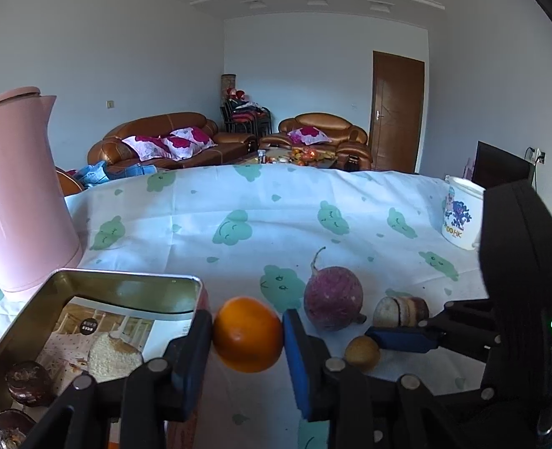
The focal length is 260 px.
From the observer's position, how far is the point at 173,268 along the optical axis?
251 mm

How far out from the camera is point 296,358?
3.26 inches

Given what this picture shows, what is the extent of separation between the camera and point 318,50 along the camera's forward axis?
11.479 ft

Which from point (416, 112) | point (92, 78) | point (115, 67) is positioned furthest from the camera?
point (416, 112)

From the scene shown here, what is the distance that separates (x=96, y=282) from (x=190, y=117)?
3472 mm

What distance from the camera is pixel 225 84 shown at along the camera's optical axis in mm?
4103

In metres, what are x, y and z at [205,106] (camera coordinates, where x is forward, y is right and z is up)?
(3.772, -1.096, 1.980)

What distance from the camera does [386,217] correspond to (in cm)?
39.1

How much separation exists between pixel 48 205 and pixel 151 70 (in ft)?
10.881

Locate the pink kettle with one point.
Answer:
[12,192]

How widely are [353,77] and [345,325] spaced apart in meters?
4.387

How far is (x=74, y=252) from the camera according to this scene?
0.786 feet

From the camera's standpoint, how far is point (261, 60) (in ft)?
12.504

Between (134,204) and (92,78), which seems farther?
(92,78)

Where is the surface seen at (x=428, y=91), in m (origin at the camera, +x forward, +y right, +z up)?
(3.263, 2.576, 2.249)

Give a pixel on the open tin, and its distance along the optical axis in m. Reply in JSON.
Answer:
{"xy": [86, 283], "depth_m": 0.173}

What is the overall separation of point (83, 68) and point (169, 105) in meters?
1.422

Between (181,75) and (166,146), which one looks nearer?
(166,146)

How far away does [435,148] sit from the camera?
3.198 meters
